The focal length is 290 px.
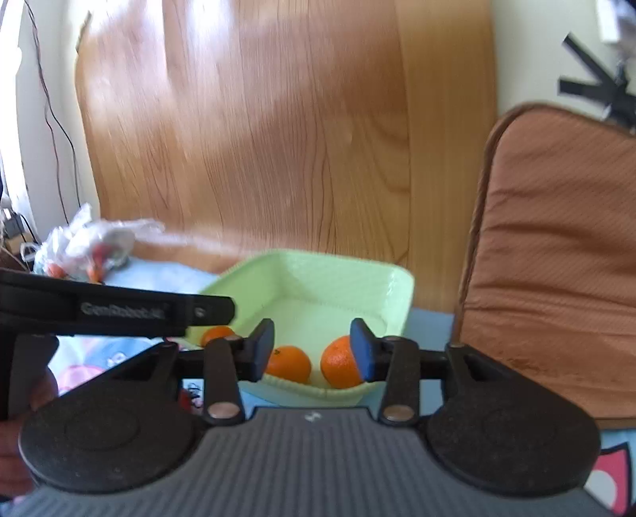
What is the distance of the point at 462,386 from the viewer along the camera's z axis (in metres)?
0.061

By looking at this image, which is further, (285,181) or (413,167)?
(285,181)

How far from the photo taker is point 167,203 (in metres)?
0.461

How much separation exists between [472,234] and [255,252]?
0.282 meters

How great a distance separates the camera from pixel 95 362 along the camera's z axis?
22.7 cm

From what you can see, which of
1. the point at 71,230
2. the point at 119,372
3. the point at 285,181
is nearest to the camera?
the point at 119,372

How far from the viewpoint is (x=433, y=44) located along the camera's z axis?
19.9 cm

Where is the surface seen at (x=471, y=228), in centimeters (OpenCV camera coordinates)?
(16.7, -2.7, 27.5)

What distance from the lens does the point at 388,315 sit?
0.266 m

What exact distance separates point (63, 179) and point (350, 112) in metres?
0.762

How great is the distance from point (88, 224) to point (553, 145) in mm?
650

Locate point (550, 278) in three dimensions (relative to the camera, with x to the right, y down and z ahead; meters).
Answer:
(0.252, 0.025, 0.236)

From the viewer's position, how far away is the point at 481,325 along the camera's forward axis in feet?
0.809

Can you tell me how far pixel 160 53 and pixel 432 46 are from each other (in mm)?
375

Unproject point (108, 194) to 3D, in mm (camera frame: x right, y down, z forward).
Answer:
(-449, -135, 541)

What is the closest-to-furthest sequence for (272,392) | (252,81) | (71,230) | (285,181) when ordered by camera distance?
(272,392) < (252,81) < (285,181) < (71,230)

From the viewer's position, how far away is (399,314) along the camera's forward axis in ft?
0.717

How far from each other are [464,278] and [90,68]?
75.7 centimetres

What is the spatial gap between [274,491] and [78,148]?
816 millimetres

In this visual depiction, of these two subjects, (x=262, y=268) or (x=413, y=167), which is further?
(x=262, y=268)

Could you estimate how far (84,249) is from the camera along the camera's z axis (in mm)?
386

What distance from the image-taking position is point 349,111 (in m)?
0.271

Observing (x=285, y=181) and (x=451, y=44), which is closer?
(x=451, y=44)
